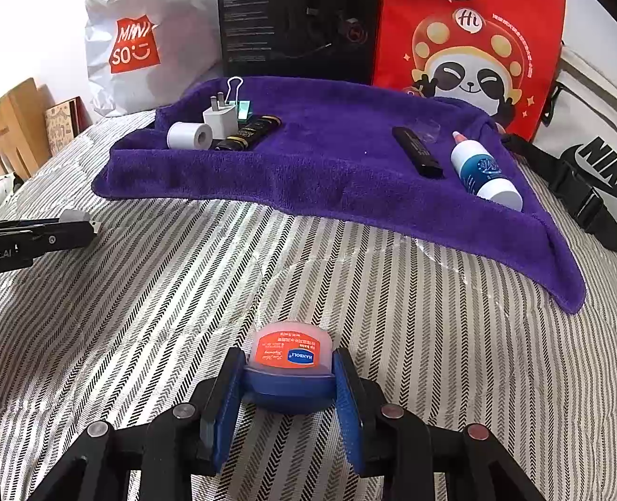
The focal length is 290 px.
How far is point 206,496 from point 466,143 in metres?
0.29

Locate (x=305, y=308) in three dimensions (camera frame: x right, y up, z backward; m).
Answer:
(-0.001, -0.029, -0.141)

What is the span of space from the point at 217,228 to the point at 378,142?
173 mm

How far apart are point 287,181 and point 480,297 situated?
134 mm

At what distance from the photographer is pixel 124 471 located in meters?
0.05

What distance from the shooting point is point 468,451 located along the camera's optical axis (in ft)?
0.18

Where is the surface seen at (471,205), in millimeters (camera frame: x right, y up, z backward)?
(96, 28, -152)

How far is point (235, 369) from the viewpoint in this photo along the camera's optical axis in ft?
0.31

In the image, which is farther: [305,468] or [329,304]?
[329,304]

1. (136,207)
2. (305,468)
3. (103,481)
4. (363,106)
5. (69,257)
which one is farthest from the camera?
(363,106)

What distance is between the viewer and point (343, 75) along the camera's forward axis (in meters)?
0.33

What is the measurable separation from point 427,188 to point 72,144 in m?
0.47

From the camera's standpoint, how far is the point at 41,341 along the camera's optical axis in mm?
113

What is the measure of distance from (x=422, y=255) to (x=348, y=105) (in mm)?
220

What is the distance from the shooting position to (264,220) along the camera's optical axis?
184 mm

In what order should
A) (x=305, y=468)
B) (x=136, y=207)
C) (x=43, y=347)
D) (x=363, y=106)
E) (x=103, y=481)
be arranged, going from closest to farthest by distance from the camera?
(x=103, y=481) → (x=305, y=468) → (x=43, y=347) → (x=136, y=207) → (x=363, y=106)

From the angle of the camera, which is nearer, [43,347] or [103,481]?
[103,481]

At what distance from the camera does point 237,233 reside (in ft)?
0.58

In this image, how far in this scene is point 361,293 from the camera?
14.9cm

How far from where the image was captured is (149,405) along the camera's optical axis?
0.10 metres

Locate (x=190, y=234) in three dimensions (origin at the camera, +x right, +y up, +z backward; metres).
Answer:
(-0.075, 0.012, -0.176)

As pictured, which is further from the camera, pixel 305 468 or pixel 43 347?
pixel 43 347

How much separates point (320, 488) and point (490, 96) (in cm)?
40.9
